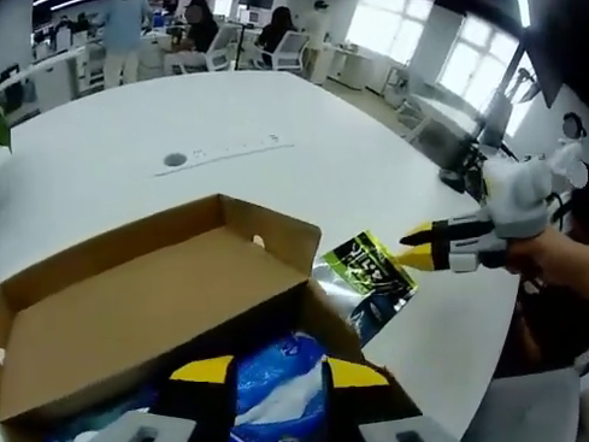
Between the blue soft pack at pixel (275, 393) and the shoe box at pixel (142, 314), how far is it?
1. 4.6in 2. 6.5in
1
Estimate the real-world distance between the point at (186, 426) and the point at (393, 71).
1. 183.2in 2. 297.2in
1
Quick one: depth of the shoe box at pixel (142, 314)?
1. 6.2in 2. 12.8in 3. 54.4in 4. 26.4in
1
Please report the distance between the lens and the point at (172, 53).
1. 74.9in 2. 17.5in 3. 36.2in
1
Is the point at (186, 426) nearer the camera than the blue soft pack at pixel (275, 393) is?
1. No 2. Yes
2
Does the camera see the point at (400, 399) from a shorter distance than the point at (222, 113)?
1. Yes 2. No
1
Is the point at (393, 71) nearer to the point the photo was taken from than the point at (243, 242)?
1. No 2. Yes
1
What's the camera's distance to the point at (290, 221)?
1. 5.4in 2. 12.8in 3. 8.3in
3
